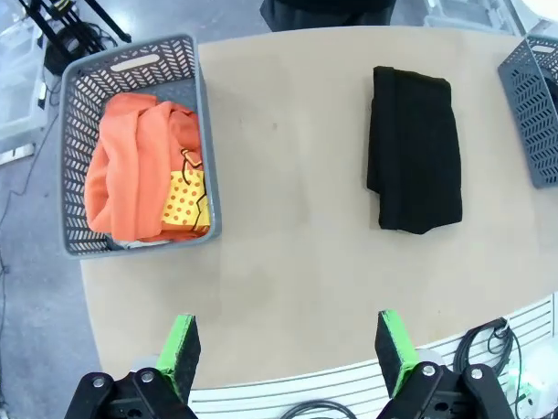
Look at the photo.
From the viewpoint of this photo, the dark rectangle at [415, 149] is 491 mm away.
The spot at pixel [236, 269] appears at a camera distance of 508 mm.
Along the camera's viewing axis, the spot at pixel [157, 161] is 365 mm out.
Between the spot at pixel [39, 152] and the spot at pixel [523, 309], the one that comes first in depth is the spot at pixel [523, 309].
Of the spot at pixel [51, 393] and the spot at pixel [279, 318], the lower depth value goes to the spot at pixel [279, 318].
